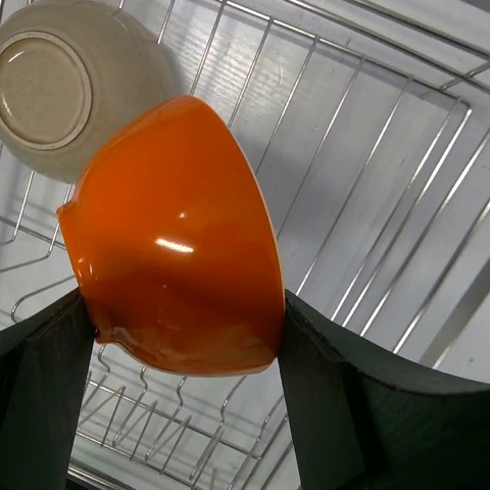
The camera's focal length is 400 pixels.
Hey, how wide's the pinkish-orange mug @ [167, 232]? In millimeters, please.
62 mm

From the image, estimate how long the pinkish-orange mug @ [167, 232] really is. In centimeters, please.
8.7 cm

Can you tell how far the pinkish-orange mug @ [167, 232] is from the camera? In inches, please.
4.5 in

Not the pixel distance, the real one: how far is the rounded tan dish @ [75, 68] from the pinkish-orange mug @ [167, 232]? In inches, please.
5.2 in

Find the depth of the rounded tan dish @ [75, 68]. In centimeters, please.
19.9 cm

